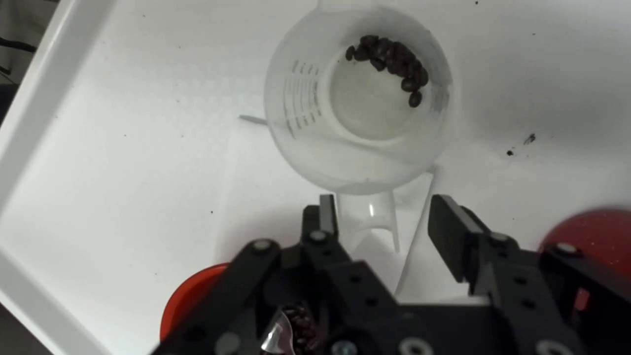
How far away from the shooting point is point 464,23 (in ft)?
0.687

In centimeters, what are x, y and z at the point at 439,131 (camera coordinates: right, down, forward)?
(7.8, -2.9, 22.6)

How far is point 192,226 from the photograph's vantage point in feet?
0.981

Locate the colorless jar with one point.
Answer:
[296, 142]

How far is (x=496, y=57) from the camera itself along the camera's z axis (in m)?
0.211

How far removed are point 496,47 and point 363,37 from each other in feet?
0.252

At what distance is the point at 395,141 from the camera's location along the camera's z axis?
0.235 metres

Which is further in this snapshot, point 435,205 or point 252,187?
point 252,187

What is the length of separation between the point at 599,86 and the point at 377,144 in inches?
4.95

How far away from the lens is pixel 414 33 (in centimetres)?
21.2

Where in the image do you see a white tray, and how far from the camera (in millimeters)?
(24, 290), 364 millimeters

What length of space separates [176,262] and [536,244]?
0.277m

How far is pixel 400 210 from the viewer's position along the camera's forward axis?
24.8 centimetres

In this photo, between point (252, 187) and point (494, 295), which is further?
point (252, 187)

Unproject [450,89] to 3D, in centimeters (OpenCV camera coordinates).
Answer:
(8.2, -5.3, 21.9)

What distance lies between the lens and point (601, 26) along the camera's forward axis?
0.194 metres

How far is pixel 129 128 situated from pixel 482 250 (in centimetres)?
27.1

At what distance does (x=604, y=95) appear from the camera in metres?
0.202

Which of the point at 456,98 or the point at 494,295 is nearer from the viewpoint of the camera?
the point at 494,295
